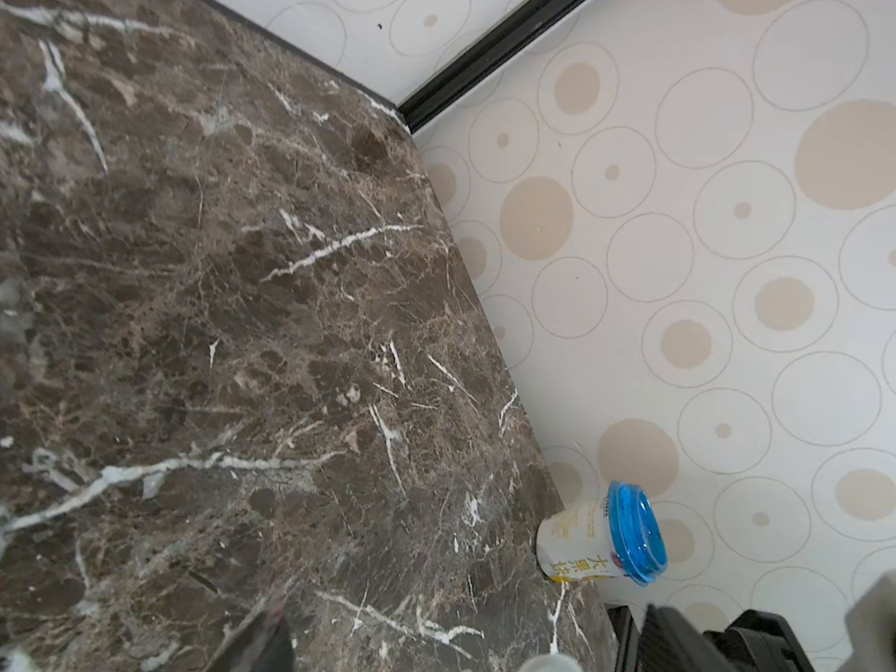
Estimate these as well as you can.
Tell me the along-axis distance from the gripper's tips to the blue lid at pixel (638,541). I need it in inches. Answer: I'd say 11.0 in.
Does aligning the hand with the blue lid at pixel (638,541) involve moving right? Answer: yes
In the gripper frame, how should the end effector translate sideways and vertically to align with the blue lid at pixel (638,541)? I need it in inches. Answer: It's 6.5 in to the right and 10.5 in down.
